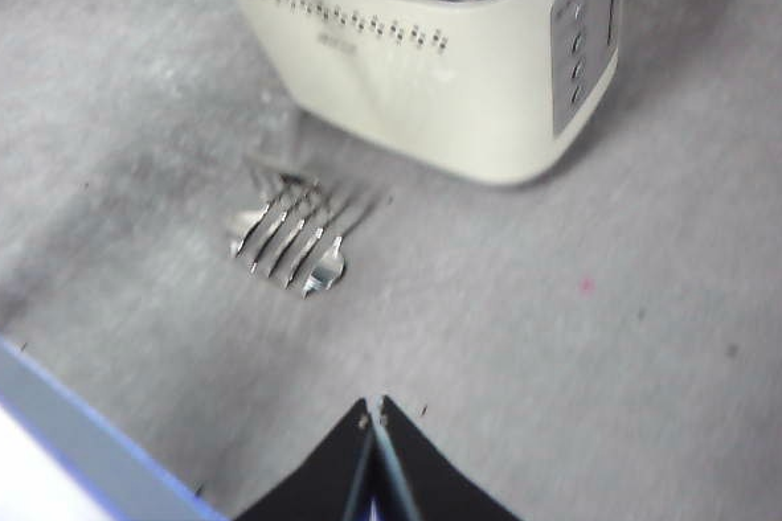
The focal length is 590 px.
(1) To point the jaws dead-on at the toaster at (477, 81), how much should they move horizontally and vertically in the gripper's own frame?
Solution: right 5.6 centimeters, up 6.4 centimeters
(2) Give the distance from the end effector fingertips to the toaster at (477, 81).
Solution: 26.0 centimeters
